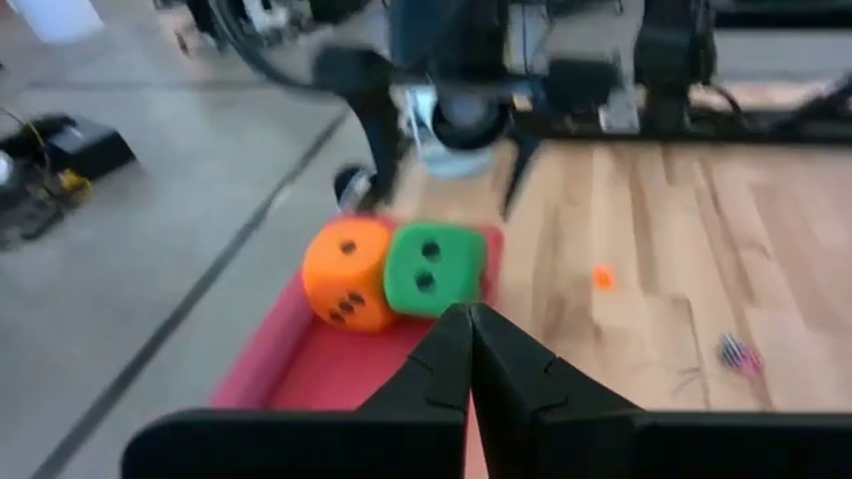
If I wanted my jaws lined up with the big dice located at (348, 252), how far would I slide sideways (cm)? Use signs: + is right. -> -8.7
How far must the end effector move forward until its tips are level with the bright green die (cm)? -> 25.8
Relative to my fingertips, how far to the side is the bright green die (cm)? Positive means right. -> -0.2
How far does the hand have to reach forward to get level with the big dice located at (348, 252) (cm)? -> 27.9
